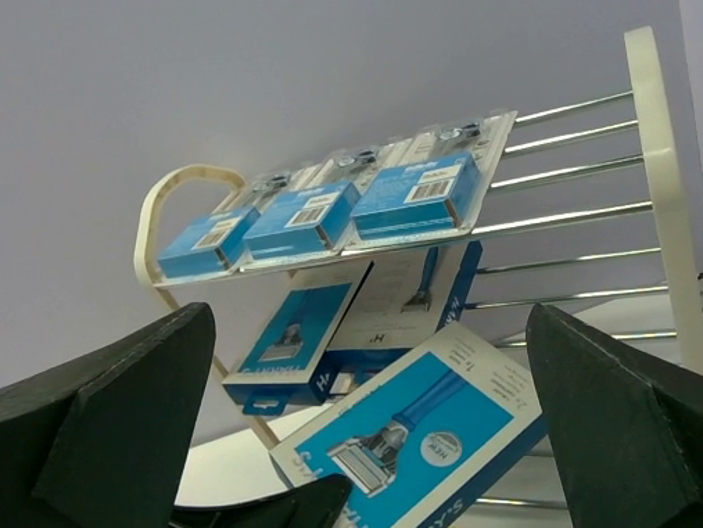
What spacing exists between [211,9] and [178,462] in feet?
1.800

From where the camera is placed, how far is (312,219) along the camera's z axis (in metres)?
0.423

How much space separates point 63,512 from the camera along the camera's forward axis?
0.270 ft

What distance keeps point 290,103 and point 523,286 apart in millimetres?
400

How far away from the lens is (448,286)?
541mm

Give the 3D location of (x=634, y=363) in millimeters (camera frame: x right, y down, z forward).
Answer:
(50, 17, 94)

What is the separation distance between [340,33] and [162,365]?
52.9 cm

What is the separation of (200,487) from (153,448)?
755 millimetres

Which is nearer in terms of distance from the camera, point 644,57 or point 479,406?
point 644,57

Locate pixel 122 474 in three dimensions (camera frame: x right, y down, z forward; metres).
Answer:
(-0.041, 0.037, 0.100)

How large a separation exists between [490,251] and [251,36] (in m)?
0.396

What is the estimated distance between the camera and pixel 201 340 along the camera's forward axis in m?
0.141

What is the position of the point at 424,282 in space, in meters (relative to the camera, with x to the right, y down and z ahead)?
(0.076, 0.018, 0.563)

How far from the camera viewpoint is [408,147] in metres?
0.503

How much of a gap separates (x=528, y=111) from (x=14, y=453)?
62.4 cm

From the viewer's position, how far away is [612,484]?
0.309ft

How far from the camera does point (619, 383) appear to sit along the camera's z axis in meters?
0.090

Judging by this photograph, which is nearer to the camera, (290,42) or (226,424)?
(290,42)

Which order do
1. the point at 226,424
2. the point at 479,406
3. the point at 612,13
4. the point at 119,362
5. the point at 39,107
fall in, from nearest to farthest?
1. the point at 119,362
2. the point at 479,406
3. the point at 612,13
4. the point at 39,107
5. the point at 226,424

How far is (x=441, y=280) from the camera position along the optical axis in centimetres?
55.3

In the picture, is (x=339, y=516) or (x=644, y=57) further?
(x=339, y=516)

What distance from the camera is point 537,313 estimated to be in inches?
5.41

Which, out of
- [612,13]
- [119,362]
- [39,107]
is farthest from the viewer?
[39,107]
